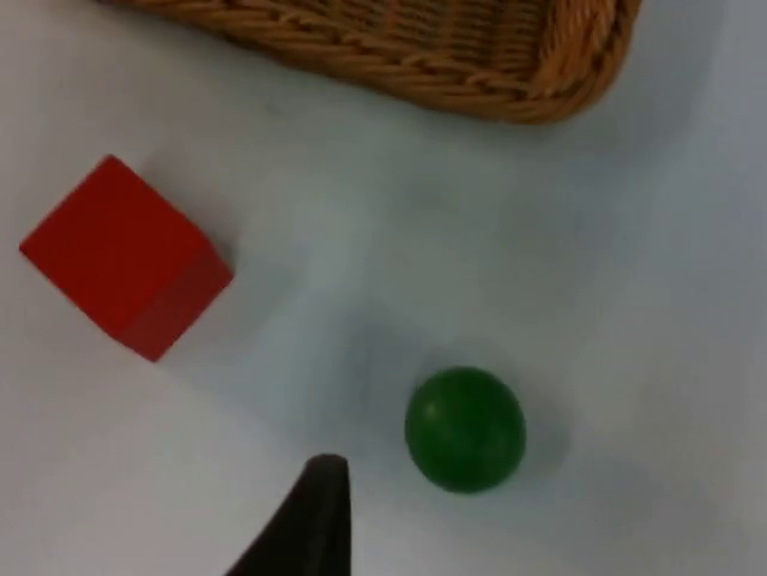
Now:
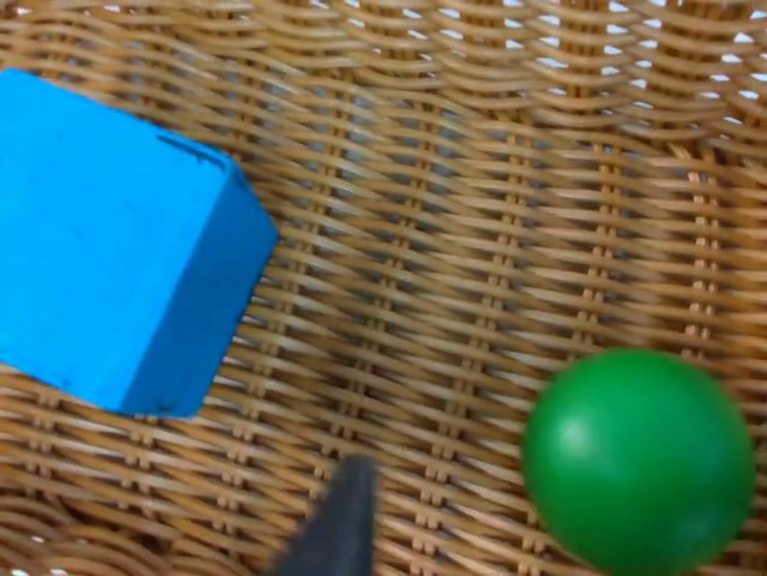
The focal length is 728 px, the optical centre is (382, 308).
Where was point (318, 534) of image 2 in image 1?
on the gripper
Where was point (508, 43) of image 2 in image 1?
out of view
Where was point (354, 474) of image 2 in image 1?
on the gripper
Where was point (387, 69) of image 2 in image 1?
out of view
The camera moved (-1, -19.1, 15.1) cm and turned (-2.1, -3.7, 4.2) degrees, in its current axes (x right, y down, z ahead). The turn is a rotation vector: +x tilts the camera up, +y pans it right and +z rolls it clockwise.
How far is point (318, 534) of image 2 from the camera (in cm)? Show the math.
Same point in image 1: it moves with the camera, so can't triangulate
Depth by eye ≈ 8.8 cm
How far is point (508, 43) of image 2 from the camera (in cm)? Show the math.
Same point in image 1: out of view, so can't triangulate
Depth by eye ≈ 17.9 cm
